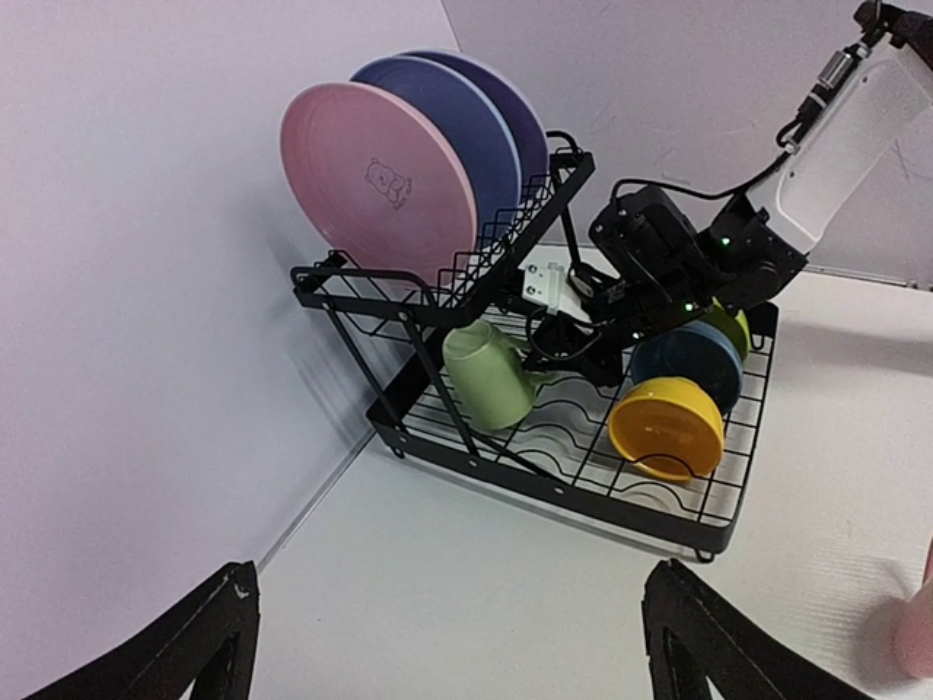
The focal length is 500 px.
Rotating the image by a half turn, which half holds the yellow bowl at x=665, y=426, left or right?
Answer: left
If one sentence says the yellow bowl at x=665, y=426 is not left of centre and another says the yellow bowl at x=665, y=426 is not right of centre, which sentence is wrong, the first or the second?
Answer: the second
If a perception system reported the green mug's side relative to the gripper in the camera view with left and right swapped by a bug, which side would it report, left or right?
Answer: left
